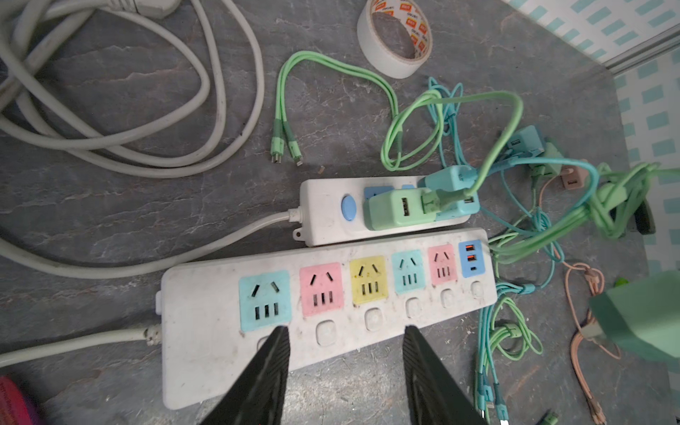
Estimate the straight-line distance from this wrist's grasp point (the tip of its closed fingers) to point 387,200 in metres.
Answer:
0.099

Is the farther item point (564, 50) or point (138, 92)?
point (564, 50)

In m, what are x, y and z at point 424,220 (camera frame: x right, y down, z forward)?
(0.060, 0.010, 0.176)

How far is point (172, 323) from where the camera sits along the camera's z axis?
14.3 cm

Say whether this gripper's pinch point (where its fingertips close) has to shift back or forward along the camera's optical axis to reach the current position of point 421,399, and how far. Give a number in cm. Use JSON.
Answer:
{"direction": "back", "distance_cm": 2.2}

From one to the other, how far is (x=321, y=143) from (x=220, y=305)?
0.152 m

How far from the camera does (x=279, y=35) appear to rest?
23.1 centimetres

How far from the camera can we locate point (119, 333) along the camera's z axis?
148 mm

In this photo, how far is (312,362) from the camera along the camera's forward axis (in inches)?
6.72

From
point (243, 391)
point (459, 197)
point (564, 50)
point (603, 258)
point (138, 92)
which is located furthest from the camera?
point (564, 50)

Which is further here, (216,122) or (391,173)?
(391,173)

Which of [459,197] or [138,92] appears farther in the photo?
[138,92]

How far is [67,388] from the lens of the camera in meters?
0.143

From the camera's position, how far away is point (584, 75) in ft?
1.628

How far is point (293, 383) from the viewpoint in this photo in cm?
19.1

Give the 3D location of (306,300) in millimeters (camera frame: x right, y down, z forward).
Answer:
(-27, 66, 176)

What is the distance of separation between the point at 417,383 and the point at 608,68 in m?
0.889

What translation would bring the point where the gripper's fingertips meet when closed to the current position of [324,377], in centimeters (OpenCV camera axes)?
(-1.6, 8.6, 10.6)

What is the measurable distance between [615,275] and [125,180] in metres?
0.703

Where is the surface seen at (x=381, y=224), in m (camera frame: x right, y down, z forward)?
(0.030, 0.013, 0.182)

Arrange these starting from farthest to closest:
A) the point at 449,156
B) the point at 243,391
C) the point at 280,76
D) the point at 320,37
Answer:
the point at 449,156 → the point at 320,37 → the point at 280,76 → the point at 243,391

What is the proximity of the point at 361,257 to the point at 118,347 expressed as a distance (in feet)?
0.570

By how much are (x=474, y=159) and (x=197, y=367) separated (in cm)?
34.9

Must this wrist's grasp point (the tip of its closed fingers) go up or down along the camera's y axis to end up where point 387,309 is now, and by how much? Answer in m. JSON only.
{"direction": "down", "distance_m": 0.031}

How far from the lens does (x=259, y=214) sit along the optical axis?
0.200 m

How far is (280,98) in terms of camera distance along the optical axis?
0.709 feet

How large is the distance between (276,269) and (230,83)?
155 mm
